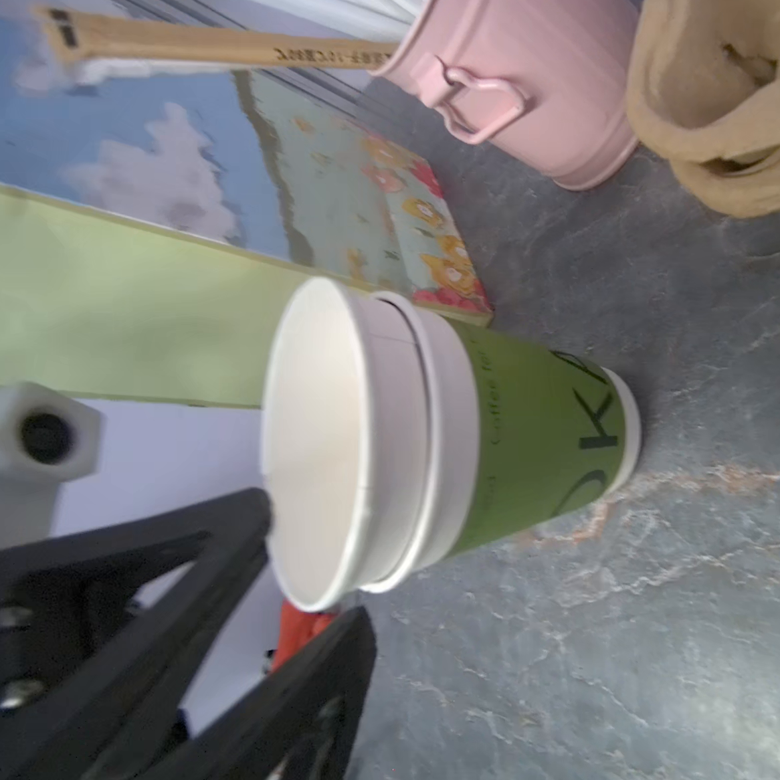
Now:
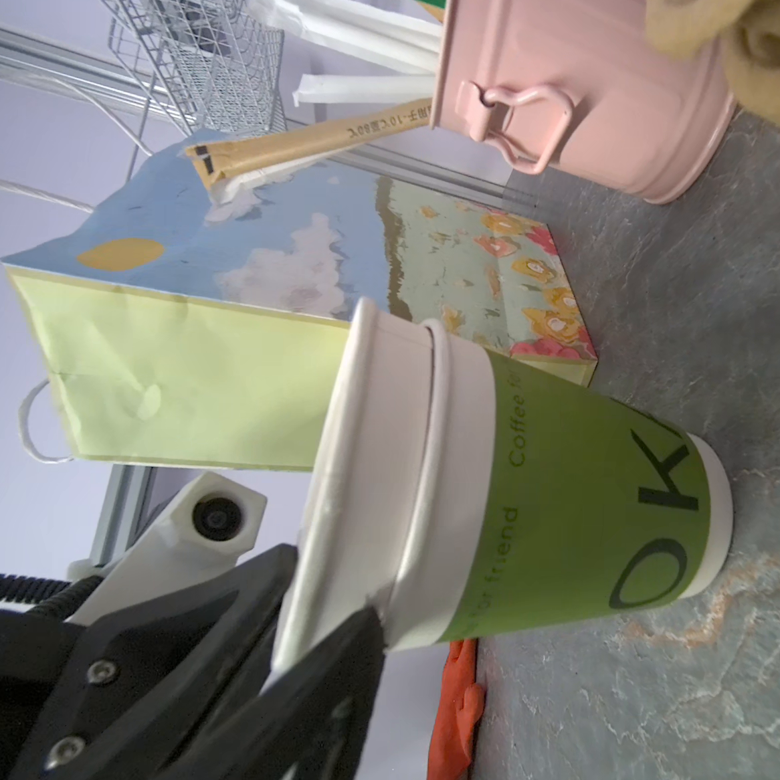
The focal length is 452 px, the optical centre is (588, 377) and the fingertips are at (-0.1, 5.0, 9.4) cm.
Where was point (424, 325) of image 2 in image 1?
[394, 310]
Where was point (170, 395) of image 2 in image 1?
out of view
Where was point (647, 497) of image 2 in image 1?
[585, 443]
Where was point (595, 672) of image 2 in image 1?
[482, 576]
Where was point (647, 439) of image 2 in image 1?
[584, 394]
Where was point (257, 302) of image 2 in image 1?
[128, 212]
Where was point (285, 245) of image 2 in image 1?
[142, 140]
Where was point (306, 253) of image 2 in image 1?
[172, 156]
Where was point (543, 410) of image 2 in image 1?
[511, 387]
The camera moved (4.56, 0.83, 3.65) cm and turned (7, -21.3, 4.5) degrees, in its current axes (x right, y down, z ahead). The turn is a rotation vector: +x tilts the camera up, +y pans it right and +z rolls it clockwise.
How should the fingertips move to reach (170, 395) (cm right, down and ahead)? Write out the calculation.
Match in image 1: out of view, so can't triangulate
Estimated depth ≈ 23.3 cm
Right of the camera ≈ -21.7 cm
Down from the camera ≈ 0.9 cm
From the fingertips = (right, down, depth) - fingertips = (-21.7, 0.9, 23.3) - (-0.1, 5.0, 9.4) = (-21.6, -4.1, 13.9) cm
Between the fingers? no
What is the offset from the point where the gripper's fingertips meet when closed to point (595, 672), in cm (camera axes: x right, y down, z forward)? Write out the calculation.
Match in image 1: (482, 576)
Lens distortion: small
Without the rotation = (482, 576) rotated by (-7, 21.3, -4.5) degrees = (670, 645)
Shift in x = 670 - 595 = 75 px
Pixels from centre = 670 - 588 = 82 px
Depth = (focal length × move right - pixels from centre × move ahead) / shift = (452 × 4.56 - 82 × 3.65) / 75 = (2061.12 - 299.3) / 75 = 1761.82 / 75 = 23.5 cm
Right of the camera ≈ 0.3 cm
Down from the camera ≈ 14.4 cm
From the fingertips = (right, down, depth) - fingertips = (0.3, 14.4, 23.5) - (-0.1, 5.0, 9.4) = (0.4, 9.4, 14.1) cm
Between the fingers? no
